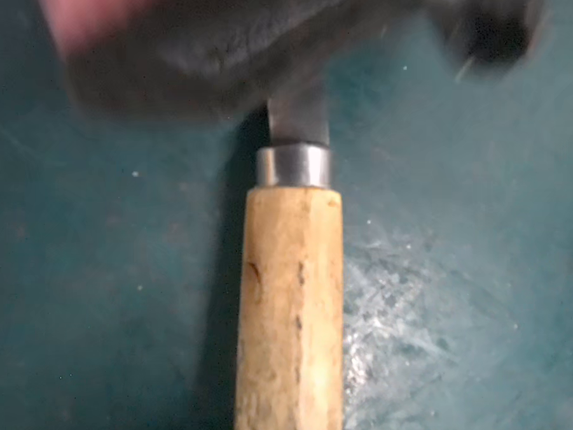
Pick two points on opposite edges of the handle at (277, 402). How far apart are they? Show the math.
Actual size ≈ 1.9 cm
Opposite edges: (235, 402), (342, 404)
Size in pixels = √((342 - 235)² + (404 - 402)²) = 107 px
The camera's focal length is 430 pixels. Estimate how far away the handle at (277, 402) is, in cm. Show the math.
Distance from the camera = focal length × actual size / size in pixels = 430 × 1.9 / 107 = 7.6 cm
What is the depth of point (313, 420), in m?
0.074
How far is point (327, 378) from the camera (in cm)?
7.7
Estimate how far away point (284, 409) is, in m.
0.074
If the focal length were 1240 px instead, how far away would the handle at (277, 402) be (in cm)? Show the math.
Distance from the camera = focal length × actual size / size in pixels = 1240 × 1.9 / 107 = 22.0 cm
